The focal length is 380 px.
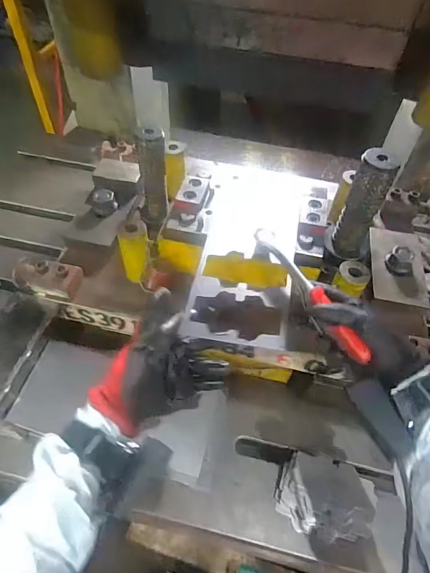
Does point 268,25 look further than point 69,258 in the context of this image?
No

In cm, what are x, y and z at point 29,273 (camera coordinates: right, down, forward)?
(-26.6, -1.8, 54.5)

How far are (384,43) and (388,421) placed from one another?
32.0 cm

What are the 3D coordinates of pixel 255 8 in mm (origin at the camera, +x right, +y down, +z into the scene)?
(34, -230, 316)

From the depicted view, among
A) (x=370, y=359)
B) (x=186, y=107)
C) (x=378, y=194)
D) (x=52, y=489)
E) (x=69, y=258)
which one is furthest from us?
(x=186, y=107)

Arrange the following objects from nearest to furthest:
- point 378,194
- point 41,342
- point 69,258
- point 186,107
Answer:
1. point 378,194
2. point 41,342
3. point 69,258
4. point 186,107

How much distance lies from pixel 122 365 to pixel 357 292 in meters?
0.304

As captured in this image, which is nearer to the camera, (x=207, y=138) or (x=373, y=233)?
(x=373, y=233)

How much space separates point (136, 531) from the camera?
115.4cm

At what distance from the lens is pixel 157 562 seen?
3.737 feet

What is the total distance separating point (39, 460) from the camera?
1.077ft

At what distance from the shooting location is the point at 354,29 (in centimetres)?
31.3

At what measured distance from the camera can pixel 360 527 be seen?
500 millimetres

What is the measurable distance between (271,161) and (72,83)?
2.195 feet

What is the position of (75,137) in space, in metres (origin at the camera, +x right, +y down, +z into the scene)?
(-0.435, -0.465, 1.188)

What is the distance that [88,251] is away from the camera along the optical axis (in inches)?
23.89

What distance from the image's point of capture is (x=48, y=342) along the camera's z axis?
0.542 metres

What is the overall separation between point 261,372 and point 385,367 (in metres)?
0.266

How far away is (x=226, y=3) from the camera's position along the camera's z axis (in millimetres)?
318

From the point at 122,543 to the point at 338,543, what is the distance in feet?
2.889

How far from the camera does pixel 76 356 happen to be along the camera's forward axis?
1.880 ft

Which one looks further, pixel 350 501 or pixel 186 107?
pixel 186 107

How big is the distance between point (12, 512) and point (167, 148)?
0.533 meters
